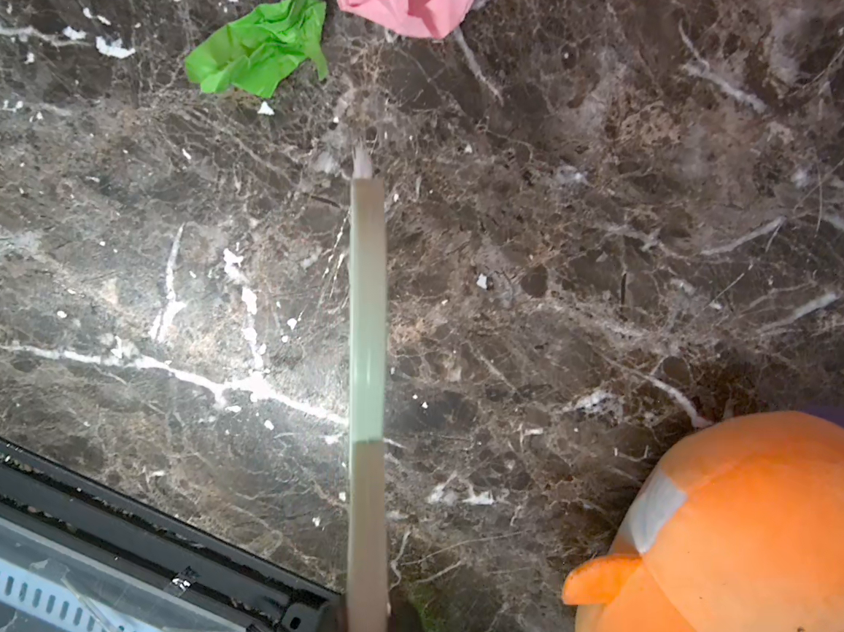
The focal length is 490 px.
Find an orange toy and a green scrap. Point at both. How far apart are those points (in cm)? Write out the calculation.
Orange toy: at (768, 547), depth ≈ 21.7 cm
Green scrap: at (257, 49), depth ≈ 24.8 cm
Offset in the image plane ≈ 32.2 cm
Depth offset = 24.8 − 21.7 = 3.1 cm
Total distance = √(offset in the image plane² + depth offset²) = √(32.2² + 3.1²) = 32.3 cm
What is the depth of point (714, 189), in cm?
26.1
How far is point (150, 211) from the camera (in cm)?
28.7
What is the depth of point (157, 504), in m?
0.343
